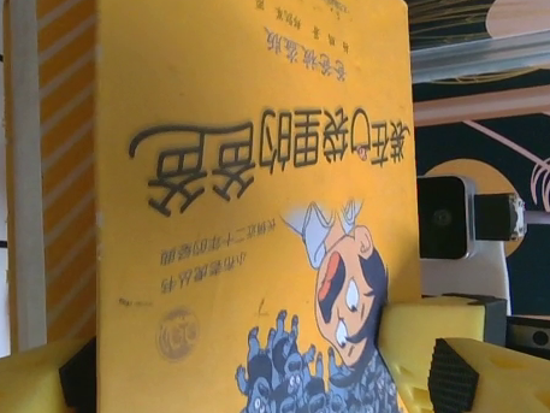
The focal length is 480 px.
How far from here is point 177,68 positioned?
0.091 meters

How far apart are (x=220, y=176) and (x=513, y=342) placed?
0.568 ft

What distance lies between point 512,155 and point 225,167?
76.6cm

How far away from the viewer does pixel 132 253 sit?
0.270 ft

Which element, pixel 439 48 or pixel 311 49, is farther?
pixel 439 48

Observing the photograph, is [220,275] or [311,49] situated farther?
[311,49]

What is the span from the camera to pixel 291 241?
119mm

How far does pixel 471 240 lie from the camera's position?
23.2 centimetres

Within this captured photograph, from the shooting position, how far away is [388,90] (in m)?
0.168

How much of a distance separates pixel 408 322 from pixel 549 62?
751mm

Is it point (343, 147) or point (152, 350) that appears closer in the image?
point (152, 350)

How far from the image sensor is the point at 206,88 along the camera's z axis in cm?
9.7

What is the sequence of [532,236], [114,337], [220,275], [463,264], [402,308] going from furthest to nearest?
[532,236] → [463,264] → [402,308] → [220,275] → [114,337]

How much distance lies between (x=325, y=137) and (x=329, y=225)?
0.081 feet

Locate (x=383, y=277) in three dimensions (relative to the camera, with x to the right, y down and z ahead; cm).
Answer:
(3.6, 2.3, 16.0)

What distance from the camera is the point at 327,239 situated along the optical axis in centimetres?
13.3

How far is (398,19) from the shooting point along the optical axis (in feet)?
0.582

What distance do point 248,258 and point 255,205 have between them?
12 mm

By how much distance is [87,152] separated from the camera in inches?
3.30

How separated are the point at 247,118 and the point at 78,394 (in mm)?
64

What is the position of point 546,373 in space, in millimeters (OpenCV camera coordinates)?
(43, 26, 76)

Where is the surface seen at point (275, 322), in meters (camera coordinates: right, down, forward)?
(0.000, 0.027, 0.113)

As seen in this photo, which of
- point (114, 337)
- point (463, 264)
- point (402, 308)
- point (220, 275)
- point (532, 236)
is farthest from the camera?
point (532, 236)
